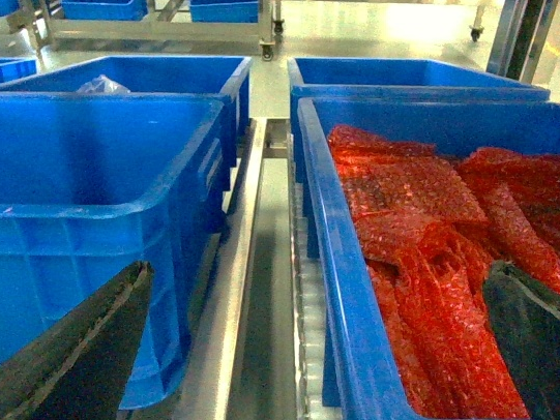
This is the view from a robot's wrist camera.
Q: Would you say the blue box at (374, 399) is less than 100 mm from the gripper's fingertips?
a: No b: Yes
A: b: Yes
